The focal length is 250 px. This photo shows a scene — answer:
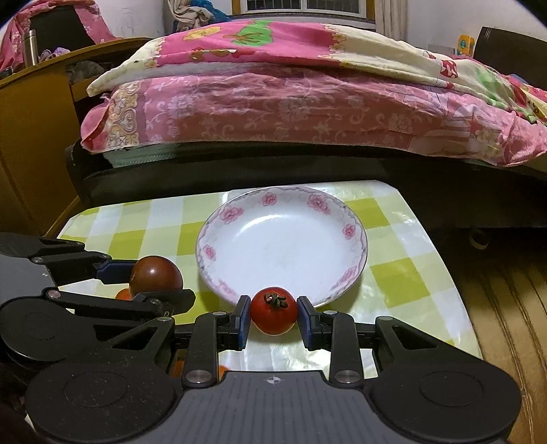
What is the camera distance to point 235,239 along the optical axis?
0.298 m

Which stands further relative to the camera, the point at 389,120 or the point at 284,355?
the point at 389,120

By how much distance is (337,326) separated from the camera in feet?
0.284

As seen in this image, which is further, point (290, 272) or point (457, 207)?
point (457, 207)

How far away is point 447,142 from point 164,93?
451mm

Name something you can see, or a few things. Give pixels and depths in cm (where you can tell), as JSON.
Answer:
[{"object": "wooden cabinet", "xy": [30, 136]}, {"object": "stem", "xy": [277, 301], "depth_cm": 12.9}]

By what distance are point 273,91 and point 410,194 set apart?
0.277 metres

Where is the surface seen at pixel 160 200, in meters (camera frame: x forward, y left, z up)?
(0.361, 0.177, 0.062)

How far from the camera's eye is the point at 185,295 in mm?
165

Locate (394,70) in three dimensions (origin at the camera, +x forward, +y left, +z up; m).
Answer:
(0.294, -0.183, 0.263)

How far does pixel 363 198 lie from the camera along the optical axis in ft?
1.128

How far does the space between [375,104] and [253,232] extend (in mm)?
250

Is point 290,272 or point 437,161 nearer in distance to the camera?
point 290,272

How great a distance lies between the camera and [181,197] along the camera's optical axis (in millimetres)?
362

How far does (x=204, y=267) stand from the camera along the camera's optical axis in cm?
24.3

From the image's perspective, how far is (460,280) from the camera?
0.558 meters

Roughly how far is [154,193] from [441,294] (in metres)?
0.436

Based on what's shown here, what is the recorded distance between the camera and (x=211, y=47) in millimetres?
333
